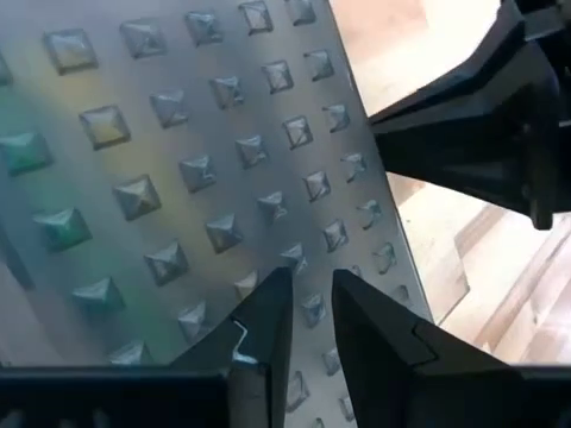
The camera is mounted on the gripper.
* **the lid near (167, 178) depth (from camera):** 114mm
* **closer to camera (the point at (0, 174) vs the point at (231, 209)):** the point at (0, 174)
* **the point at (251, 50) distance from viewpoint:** 134mm
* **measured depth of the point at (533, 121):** 123mm
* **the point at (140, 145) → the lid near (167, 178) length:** 12mm
